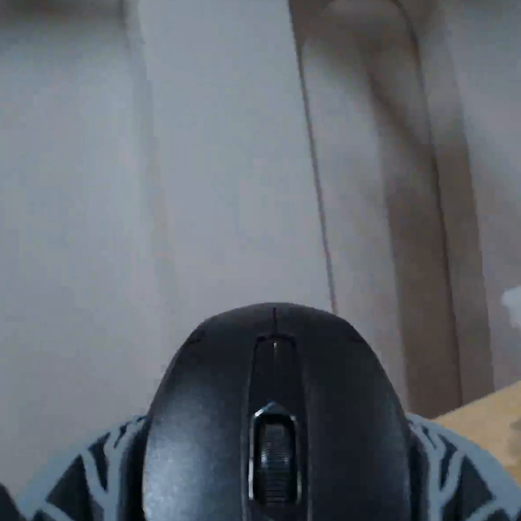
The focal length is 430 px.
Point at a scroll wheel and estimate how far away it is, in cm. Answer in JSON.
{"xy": [274, 470], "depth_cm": 8.6}
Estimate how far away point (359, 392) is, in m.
0.10
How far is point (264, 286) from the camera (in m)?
1.32
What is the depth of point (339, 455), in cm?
8.9
